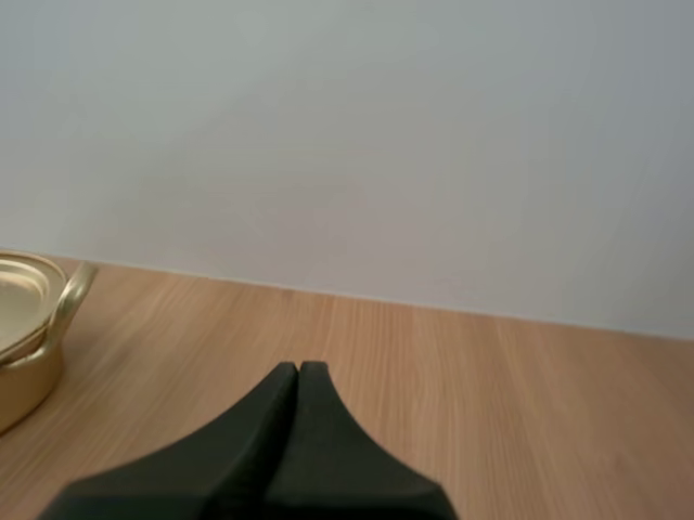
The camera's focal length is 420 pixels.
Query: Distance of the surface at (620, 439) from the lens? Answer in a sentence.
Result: The estimated depth of the surface at (620, 439) from the camera is 30.2 cm.
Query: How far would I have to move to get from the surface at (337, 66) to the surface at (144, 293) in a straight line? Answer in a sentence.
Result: The vector from the surface at (337, 66) to the surface at (144, 293) has a length of 28.7 cm.
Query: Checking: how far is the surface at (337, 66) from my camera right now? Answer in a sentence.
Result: Along the camera's viewing axis, the surface at (337, 66) is 34.4 cm out.
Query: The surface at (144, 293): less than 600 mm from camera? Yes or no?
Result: yes
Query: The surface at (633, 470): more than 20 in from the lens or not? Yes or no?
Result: no
